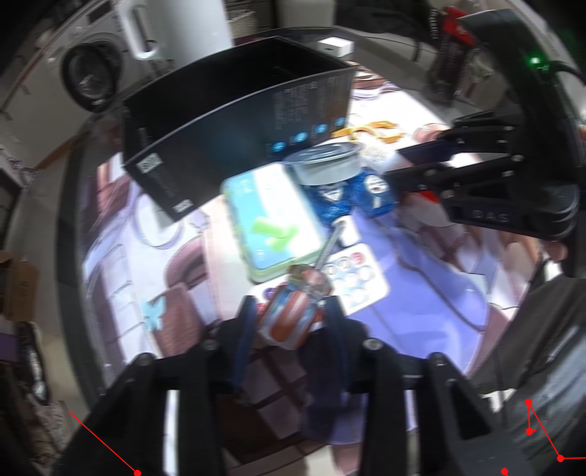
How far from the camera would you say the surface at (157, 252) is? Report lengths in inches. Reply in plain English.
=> I'd say 6.1 in.
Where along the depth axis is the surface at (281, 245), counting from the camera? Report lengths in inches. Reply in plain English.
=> Roughly 5.3 in.
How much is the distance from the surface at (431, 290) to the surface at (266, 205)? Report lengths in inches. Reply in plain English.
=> That's roughly 5.2 in.
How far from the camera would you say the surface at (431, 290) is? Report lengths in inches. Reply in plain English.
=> It's roughly 5.4 in from the lens.
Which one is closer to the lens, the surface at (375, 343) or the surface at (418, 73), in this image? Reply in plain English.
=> The surface at (375, 343) is closer to the camera.
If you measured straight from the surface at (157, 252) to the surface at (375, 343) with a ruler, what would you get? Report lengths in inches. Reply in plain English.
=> About 6.4 in, straight-line.
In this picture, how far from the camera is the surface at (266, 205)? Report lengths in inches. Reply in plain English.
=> About 5.7 in.
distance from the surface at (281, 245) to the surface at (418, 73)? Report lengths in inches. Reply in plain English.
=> Roughly 16.2 in in a straight line.
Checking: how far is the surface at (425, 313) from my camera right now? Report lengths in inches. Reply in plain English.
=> That's 5.2 in.
